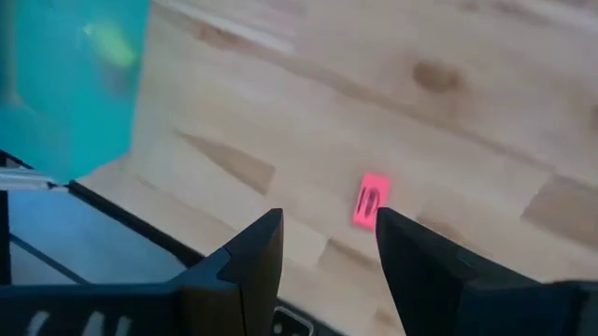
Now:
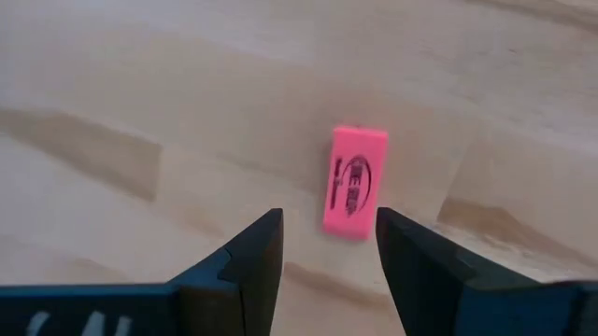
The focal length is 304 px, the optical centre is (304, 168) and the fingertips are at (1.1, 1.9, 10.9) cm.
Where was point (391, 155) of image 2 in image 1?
[391, 190]
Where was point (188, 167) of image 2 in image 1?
[287, 180]
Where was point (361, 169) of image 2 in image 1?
[374, 194]
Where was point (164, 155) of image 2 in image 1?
[276, 173]
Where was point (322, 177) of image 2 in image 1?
[355, 196]
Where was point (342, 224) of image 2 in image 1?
[362, 221]
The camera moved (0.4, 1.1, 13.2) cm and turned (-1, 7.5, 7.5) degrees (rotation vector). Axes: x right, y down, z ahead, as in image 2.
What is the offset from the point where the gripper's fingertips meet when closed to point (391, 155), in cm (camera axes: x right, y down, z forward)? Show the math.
Match in image 1: (391, 190)
Lens distortion: small
With the camera's turn undone = (391, 190) rotated by (1, -7.5, -7.5) degrees = (351, 175)
Parallax in x = 351 − 391 = -40 px
Pixels from centre = 351 − 304 = 47 px
Depth = (focal length × move right − pixels from centre × move ahead) / parallax = (304 × 0.4 − 47 × 13.2) / (-40) = (121.6 − 620.4) / (-40) = -498.8 / (-40) = 12.5 cm
Right of the camera = (x − centre x) × depth / focal length = (391 − 304) × 12.5 / 304 = 3.6 cm
Down from the camera = (y − centre y) × depth / focal length = (155 − 168) × 12.5 / 304 = -0.5 cm
From the fingertips = (right, down, depth) − fingertips = (3.6, -0.5, 12.5) − (1.1, 1.9, 10.9) = (2.5, -2.4, 1.6) cm
Would closing now pinch that exact spot? no
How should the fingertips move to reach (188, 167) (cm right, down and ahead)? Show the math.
Match in image 1: (287, 180)
Lens distortion: small
With the camera's turn undone = (287, 180) rotated by (1, -7.5, -7.5) degrees = (248, 180)
Parallax in x = 248 − 188 = 60 px
Pixels from centre = 248 − 304 = -56 px
Depth = (focal length × move right − pixels from centre × move ahead) / parallax = (304 × 0.4 − (-56) × 13.2) / 60 = (121.6 − (-739.2)) / 60 = 860.8 / 60 = 14.3 cm
Right of the camera = (x − centre x) × depth / focal length = (188 − 304) × 14.3 / 304 = -5.5 cm
Down from the camera = (y − centre y) × depth / focal length = (167 − 168) × 14.3 / 304 = 0.0 cm
From the fingertips = (right, down, depth) − fingertips = (-5.5, 0.0, 14.3) − (1.1, 1.9, 10.9) = (-6.6, -1.9, 3.4) cm
Would closing now pinch that exact spot? no
